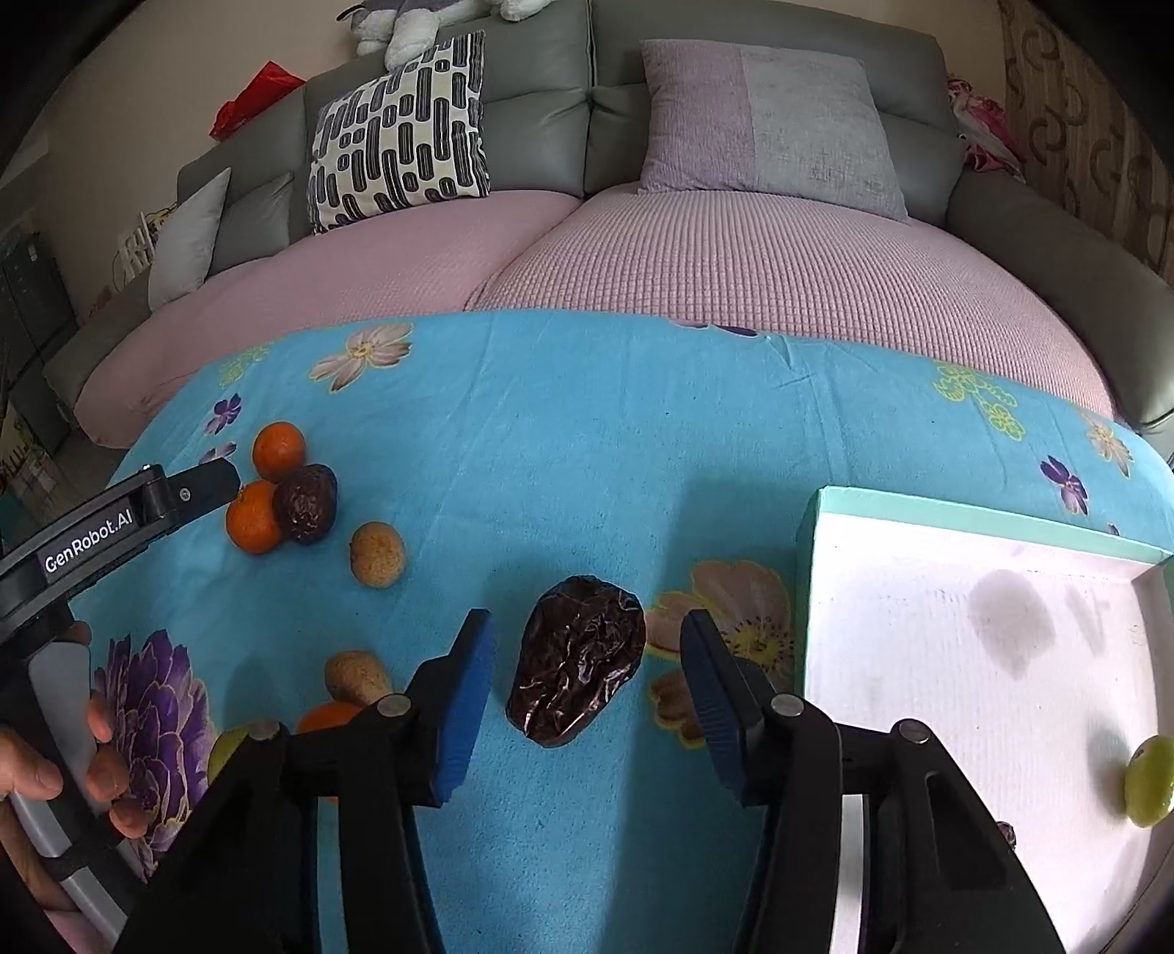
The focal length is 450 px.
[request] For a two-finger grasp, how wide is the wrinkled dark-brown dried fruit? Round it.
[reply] Around 0.03 meters across.
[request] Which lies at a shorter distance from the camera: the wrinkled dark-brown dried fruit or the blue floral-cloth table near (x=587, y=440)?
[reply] The wrinkled dark-brown dried fruit is closer.
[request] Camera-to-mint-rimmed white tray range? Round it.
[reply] It's roughly 0.12 meters from the lens.
